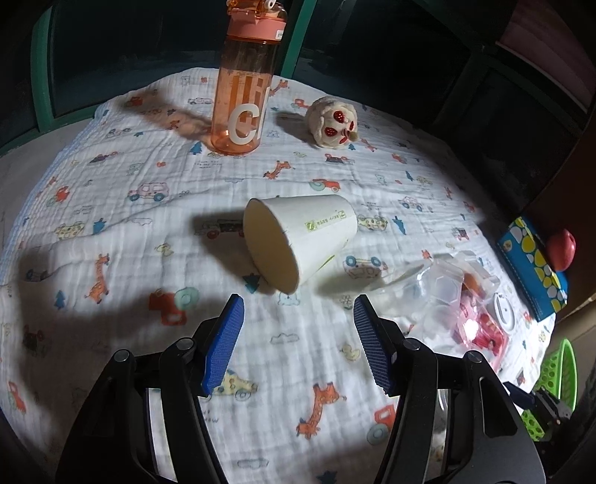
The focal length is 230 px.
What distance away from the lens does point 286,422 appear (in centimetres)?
12.6

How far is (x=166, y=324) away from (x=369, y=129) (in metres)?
0.558

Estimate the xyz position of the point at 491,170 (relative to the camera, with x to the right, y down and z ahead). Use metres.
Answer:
(0.649, -0.237, 0.547)

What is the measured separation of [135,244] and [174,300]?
7.1 cm

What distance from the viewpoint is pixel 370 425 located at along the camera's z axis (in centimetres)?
13.4

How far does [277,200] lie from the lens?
0.558 feet

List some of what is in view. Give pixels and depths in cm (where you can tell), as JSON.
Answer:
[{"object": "paper cup", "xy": [302, 242], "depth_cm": 15.9}, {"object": "orange water bottle", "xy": [244, 97]}, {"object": "small plush toy", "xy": [333, 123], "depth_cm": 31.9}, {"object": "printed cloth", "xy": [149, 209], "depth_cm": 20.2}]

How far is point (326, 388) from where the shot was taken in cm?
15.0

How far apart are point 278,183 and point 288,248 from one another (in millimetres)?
143

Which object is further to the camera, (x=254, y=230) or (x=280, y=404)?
(x=254, y=230)

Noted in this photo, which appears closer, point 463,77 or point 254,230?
point 254,230

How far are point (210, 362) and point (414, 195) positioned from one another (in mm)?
387

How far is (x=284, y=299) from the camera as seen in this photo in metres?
0.188

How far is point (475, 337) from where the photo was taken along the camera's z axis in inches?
7.98

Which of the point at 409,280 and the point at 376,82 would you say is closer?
the point at 409,280

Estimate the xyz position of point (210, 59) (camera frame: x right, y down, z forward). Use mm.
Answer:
(-187, -378, 341)

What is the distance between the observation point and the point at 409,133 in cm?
56.1

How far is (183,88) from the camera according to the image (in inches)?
13.73
